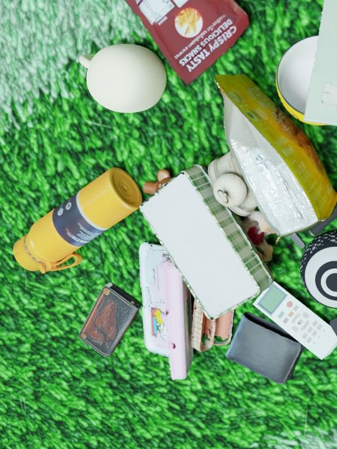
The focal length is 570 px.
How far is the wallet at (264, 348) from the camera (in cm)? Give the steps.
Opposite edges: (235, 332), (297, 363)
True size parallel to the image plane ≈ 11.3 cm
Apparent size = √((297 - 235)² + (363 - 332)²) = 69 px
Depth = focal length · true size / apparent size = 570 · 11.3 / 69 = 93.3 cm
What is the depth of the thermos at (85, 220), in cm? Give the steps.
Opposite edges: (26, 270), (129, 175)
True size parallel to the image plane ≈ 22.7 cm
Apparent size = √((129 - 26)² + (270 - 175)²) = 140 px
Depth = focal length · true size / apparent size = 570 · 22.7 / 140 = 92.4 cm
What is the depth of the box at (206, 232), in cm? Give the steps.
Opposite edges: (168, 182), (243, 303)
True size parallel to the image plane ≈ 20.4 cm
Apparent size = √((243 - 168)² + (303 - 182)²) = 142 px
Depth = focal length · true size / apparent size = 570 · 20.4 / 142 = 81.9 cm
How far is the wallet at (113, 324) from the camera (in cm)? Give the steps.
Opposite edges: (125, 291), (91, 346)
True size parallel to the image plane ≈ 11.4 cm
Apparent size = √((125 - 91)² + (346 - 291)²) = 65 px
Depth = focal length · true size / apparent size = 570 · 11.4 / 65 = 100.0 cm
